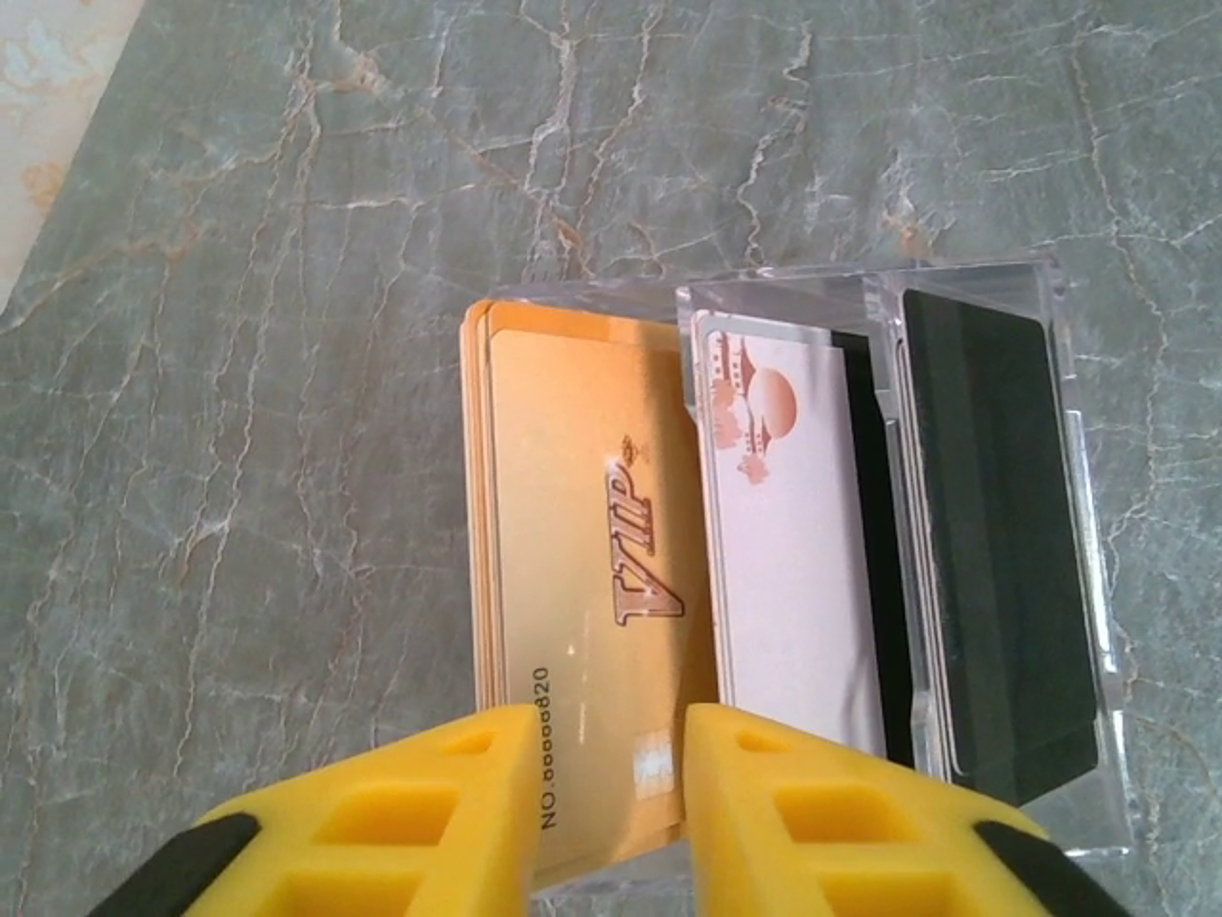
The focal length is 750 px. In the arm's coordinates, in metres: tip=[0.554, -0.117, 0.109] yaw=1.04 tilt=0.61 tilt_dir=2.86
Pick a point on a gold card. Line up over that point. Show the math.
Gold card: at (573, 575)
Spot straight below the gripper: (647, 695)
Offset right in the image ~ -0.011 m
Offset up in the image ~ 0.020 m
Image right, in the arm's axes = (cos(yaw), sin(yaw)) = (cos(1.04), sin(1.04)) = (0.506, 0.862)
Image up, in the arm's axes = (-sin(yaw), cos(yaw)) = (-0.862, 0.506)
Move = offset right * image right + offset up * image up = -0.011 * (0.506, 0.862) + 0.020 * (-0.862, 0.506) = (-0.023, 0.001) m
Goal = tip + move = (0.554, -0.117) + (-0.023, 0.001) = (0.531, -0.116) m
Length of the move = sqrt((-0.023)**2 + 0.001**2) = 0.023 m
Already lined up (within 0.02 m)? 0.023 >= 0.02, so no
